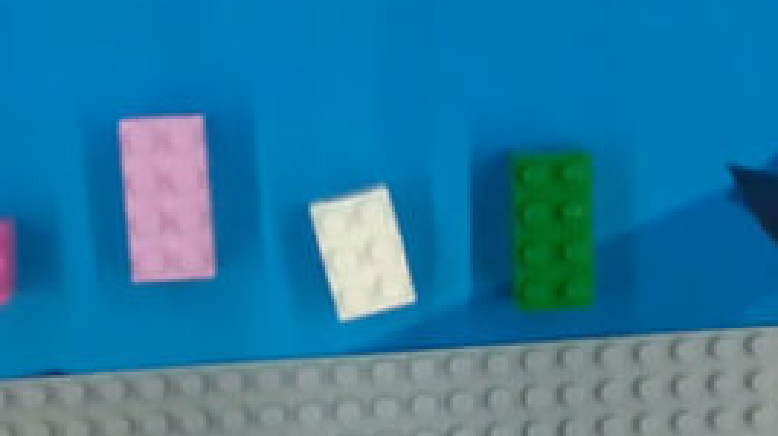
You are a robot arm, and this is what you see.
Numbering them 1 and 2 from the left in this photo, which gets number 1, the small green plastic Lego brick at (555, 260) or the white block at (355, 219)?
the white block

Mirror this picture across its vertical midline: is the small green plastic Lego brick at (555, 260) now right or left of centre?
left

